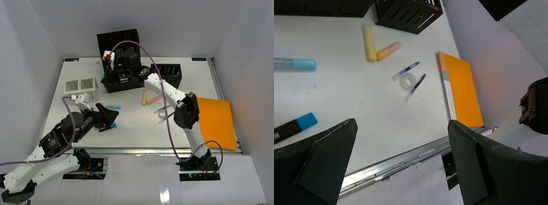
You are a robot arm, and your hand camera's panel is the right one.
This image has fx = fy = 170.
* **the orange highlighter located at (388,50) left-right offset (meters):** 0.055 to the left
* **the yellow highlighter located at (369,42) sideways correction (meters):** 0.107 to the left
